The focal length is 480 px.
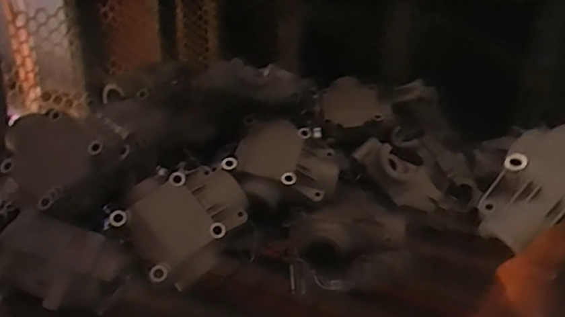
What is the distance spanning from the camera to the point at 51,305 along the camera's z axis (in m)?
0.468

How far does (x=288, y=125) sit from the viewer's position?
662 millimetres

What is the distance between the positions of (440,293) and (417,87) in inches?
17.38

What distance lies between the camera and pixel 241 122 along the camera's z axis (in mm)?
673

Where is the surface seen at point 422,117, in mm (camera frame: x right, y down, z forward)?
(261, -76, 884)

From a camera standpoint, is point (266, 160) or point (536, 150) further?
point (266, 160)

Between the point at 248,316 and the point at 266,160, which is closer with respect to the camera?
the point at 248,316

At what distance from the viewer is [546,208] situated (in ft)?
1.325

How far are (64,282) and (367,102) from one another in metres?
0.538

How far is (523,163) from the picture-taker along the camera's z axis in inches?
17.02

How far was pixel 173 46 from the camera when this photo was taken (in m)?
1.083

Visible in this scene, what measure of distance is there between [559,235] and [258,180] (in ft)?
1.142

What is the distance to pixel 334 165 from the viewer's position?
642 mm

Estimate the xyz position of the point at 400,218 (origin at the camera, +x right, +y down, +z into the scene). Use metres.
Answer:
(0.157, 0.080, 0.632)

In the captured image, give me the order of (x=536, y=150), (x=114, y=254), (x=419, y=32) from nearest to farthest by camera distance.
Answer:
(x=536, y=150) < (x=114, y=254) < (x=419, y=32)

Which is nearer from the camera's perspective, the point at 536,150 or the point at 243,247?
the point at 536,150

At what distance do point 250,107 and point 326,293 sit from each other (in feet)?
0.886

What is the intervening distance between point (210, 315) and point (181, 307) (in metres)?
0.037

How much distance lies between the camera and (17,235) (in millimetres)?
491

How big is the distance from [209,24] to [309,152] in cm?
68.5

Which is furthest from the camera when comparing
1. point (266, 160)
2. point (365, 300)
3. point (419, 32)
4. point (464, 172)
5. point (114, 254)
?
point (419, 32)

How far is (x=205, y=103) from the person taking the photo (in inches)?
27.53

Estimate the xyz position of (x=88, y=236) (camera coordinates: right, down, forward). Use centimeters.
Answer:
(-19.7, 8.0, 48.3)
